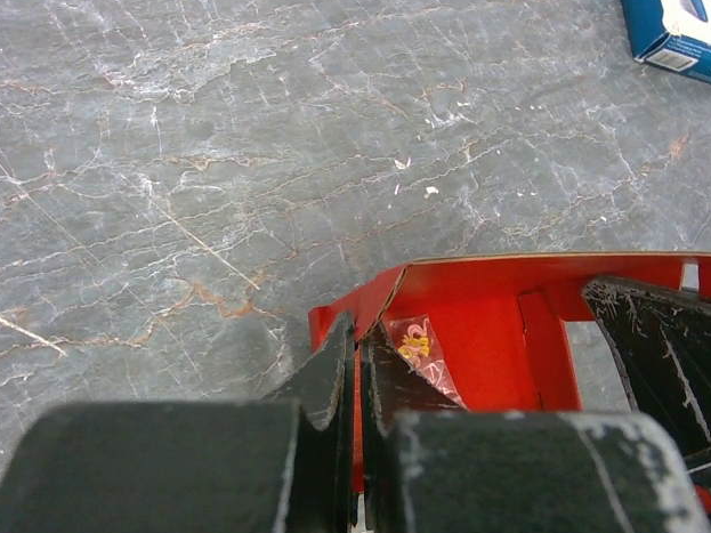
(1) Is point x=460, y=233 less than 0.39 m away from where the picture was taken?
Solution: Yes
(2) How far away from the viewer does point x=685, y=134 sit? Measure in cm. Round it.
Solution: Close to 36 cm.
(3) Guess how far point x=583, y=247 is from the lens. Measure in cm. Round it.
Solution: 29 cm or so.
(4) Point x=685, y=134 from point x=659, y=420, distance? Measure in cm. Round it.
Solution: About 31 cm.
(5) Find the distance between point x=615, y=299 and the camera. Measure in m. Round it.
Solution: 0.18 m, roughly.
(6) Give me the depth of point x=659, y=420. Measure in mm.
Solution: It's about 157 mm away.
